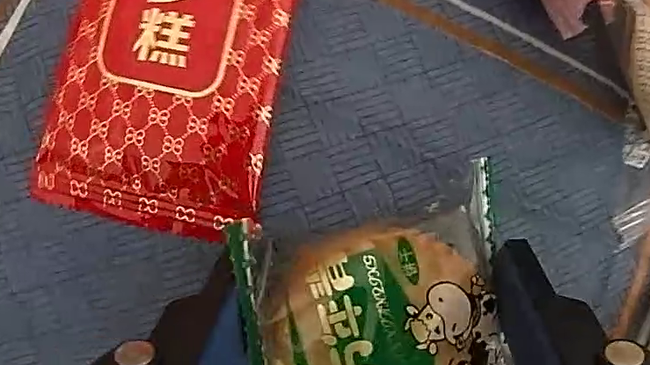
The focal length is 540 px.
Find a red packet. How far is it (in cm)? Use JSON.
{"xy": [157, 126], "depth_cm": 11.7}
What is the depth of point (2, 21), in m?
0.122
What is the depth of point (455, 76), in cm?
13.8
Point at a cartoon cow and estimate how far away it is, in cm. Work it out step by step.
Pixel: (446, 321)
Edges: (415, 339), (470, 295)
Size in pixels = √((470 - 415)² + (339 - 295)²) = 70 px
True size ≈ 1.5 cm
Distance from the camera = focal length · true size / size in pixels = 540 · 1.5 / 70 = 11.6 cm
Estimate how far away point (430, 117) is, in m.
0.136
